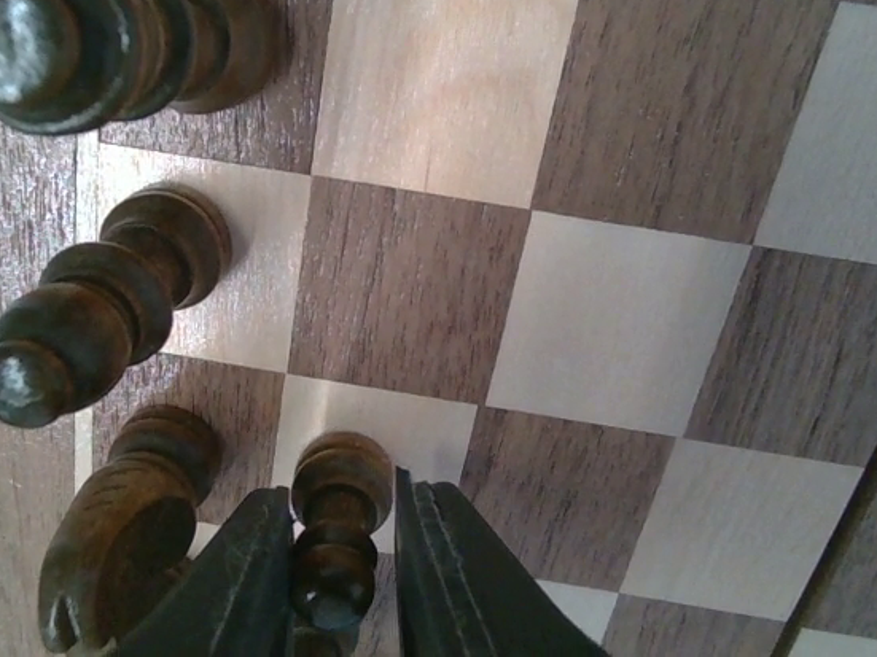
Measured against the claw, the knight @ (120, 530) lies left.
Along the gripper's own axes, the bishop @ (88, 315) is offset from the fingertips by 26 mm left, 41 mm up and 15 mm back.
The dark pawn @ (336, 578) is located 14 mm from the end effector's fingertips.
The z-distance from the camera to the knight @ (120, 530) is 81 mm.
